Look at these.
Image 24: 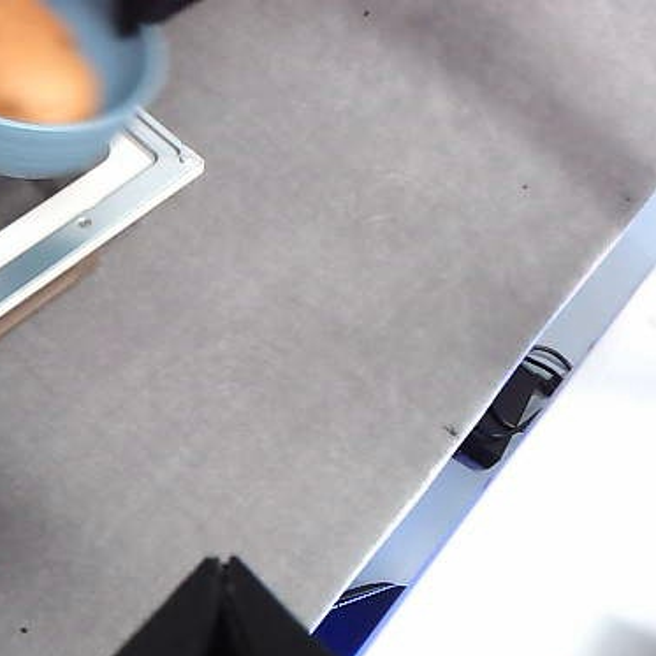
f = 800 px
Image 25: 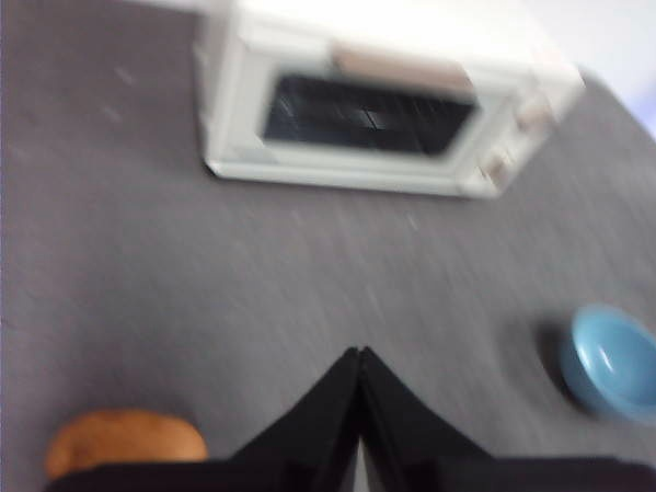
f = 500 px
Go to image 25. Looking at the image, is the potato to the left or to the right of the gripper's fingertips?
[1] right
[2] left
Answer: [2]
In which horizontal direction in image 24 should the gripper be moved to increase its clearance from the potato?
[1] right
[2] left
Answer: [1]
